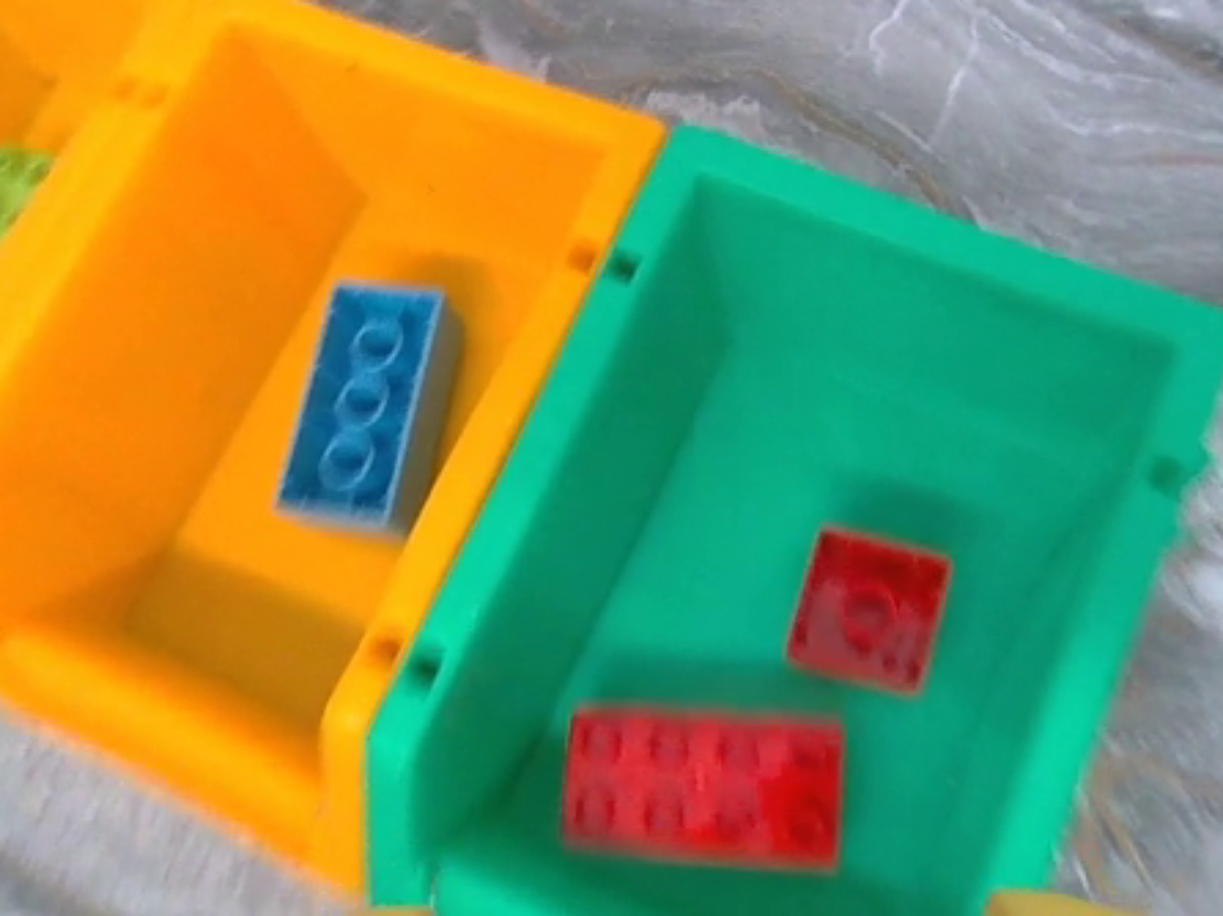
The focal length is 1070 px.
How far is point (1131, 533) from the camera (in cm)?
19.2
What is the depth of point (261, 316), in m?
0.294
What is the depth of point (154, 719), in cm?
24.2
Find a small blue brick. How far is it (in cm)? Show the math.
Location: (374, 412)
Edges: (345, 524), (404, 289)
Size in pixels = sqrt((404 - 345)^2 + (524 - 289)^2) = 242 px
Real size: about 6.6 cm
Depth = focal length * real size / size in pixels = 1070 * 6.6 / 242 = 29.2 cm
